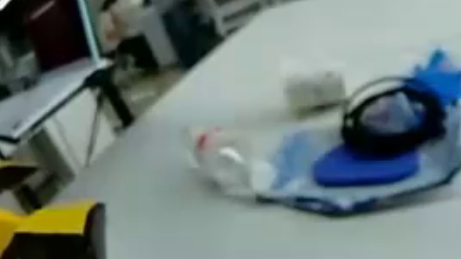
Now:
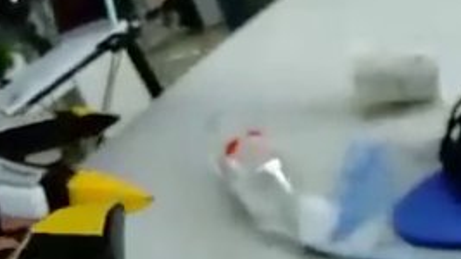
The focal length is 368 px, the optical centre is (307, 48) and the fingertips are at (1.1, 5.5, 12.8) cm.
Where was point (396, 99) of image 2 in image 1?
[316, 103]
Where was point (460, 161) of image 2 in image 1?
[355, 135]
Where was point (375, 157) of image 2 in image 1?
[299, 139]
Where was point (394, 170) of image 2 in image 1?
[312, 145]
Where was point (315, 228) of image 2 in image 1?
[262, 181]
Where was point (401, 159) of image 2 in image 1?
[317, 139]
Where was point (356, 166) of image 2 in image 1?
[287, 146]
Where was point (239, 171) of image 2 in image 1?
[209, 157]
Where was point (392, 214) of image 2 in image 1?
[312, 169]
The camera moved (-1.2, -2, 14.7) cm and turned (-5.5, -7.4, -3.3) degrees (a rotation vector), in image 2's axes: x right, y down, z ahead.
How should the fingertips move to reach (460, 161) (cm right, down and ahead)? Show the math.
In image 1: (355, 135)
Lens distortion: too large to triangulate
Estimated depth ≈ 22.4 cm
Right of the camera ≈ 10.3 cm
Down from the camera ≈ 7.6 cm
Offset = (right, down, depth) - fingertips = (10.3, 7.6, 22.4) - (1.1, 5.5, 12.8) = (9.2, 2.1, 9.6) cm
Would closing now pinch that exact spot? no
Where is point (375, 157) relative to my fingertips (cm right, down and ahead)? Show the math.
In image 1: (299, 139)
Lens distortion: small
Without the rotation = (299, 139) rotated by (5.5, 7.4, 3.3) degrees = (342, 103)
Shift in y = 103 - 157 = -54 px
Pixels from centre = 103 - 48 = 55 px
Depth = (focal length * move down - pixels from centre * move ahead) / shift = (368 * (-2) - 55 * 14.7) / (-54) = (-736 - 808.5) / (-54) = -1544.5 / (-54) = 28.6 cm
Right of the camera ≈ 5.5 cm
Down from the camera ≈ 8.8 cm
Offset = (right, down, depth) - fingertips = (5.5, 8.8, 28.6) - (1.1, 5.5, 12.8) = (4.4, 3.3, 15.8) cm
Would closing now pinch that exact spot? no
